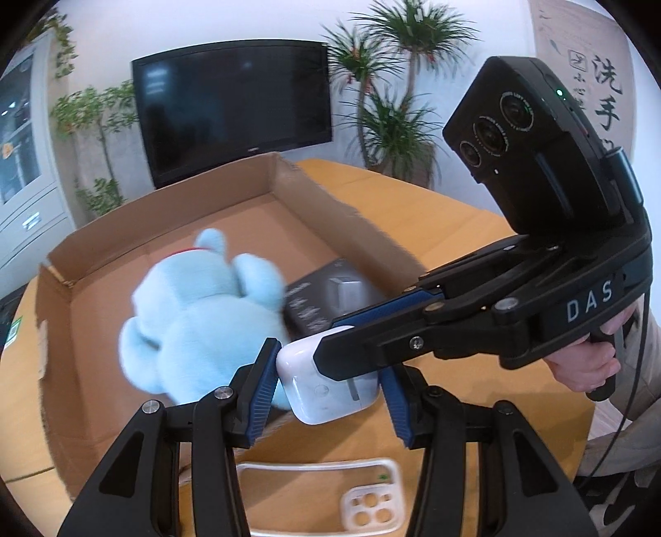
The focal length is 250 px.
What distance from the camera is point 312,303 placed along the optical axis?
26.7 centimetres

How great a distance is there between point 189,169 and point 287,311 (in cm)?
113.6

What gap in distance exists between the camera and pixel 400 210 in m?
0.598

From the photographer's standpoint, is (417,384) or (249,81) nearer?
(417,384)

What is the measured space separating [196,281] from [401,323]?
0.209 meters

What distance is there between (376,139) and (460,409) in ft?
5.465

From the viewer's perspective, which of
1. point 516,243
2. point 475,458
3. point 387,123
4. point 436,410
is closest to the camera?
point 436,410

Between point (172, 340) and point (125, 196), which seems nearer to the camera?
point (172, 340)

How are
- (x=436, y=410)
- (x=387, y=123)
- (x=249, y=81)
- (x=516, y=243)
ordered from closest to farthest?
(x=436, y=410)
(x=516, y=243)
(x=249, y=81)
(x=387, y=123)

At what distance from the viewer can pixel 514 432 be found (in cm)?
4.8

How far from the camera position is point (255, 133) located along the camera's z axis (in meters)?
1.148

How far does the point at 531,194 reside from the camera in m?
0.069

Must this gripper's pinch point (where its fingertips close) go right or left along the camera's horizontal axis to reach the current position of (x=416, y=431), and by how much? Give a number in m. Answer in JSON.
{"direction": "right", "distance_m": 0.028}

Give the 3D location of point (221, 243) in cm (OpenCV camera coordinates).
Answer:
(-12.1, -3.5, 27.6)

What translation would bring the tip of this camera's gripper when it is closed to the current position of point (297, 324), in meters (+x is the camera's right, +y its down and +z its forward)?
(-0.028, 0.015, 0.119)

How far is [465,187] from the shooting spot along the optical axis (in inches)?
60.84

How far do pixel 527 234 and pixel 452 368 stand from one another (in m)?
0.223

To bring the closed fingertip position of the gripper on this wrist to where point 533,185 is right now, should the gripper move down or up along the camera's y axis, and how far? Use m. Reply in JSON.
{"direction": "up", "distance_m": 0.067}

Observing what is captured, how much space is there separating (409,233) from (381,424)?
392mm

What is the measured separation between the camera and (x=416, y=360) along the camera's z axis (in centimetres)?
27.4

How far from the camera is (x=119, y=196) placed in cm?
98.4

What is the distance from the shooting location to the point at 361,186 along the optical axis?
2.431 ft

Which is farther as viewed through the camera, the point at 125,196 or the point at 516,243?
the point at 125,196

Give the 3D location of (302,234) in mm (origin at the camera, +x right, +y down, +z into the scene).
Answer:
(-37, -63, 399)

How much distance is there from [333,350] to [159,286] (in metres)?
0.204

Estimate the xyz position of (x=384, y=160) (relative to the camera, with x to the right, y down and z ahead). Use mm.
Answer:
(380, -741, 1498)

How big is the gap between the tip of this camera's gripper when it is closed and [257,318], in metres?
0.103
